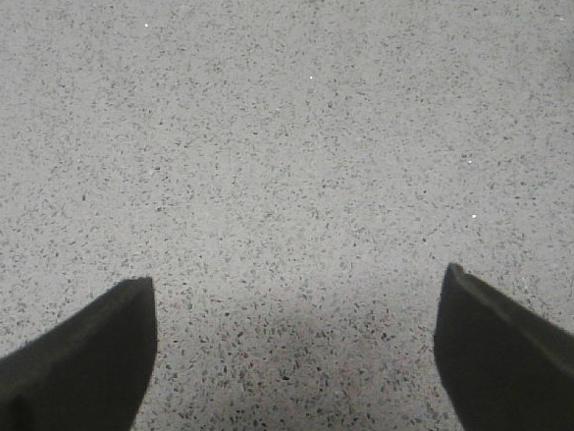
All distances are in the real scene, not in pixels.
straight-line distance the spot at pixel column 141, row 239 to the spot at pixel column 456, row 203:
19.2 cm
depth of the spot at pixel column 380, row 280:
27.5 cm
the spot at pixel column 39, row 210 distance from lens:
30.0 cm
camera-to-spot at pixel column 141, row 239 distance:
29.0 cm
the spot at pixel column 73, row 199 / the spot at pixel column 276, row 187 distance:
12.6 cm
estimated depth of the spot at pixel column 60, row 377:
7.5 cm
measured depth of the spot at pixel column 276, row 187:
30.2 cm
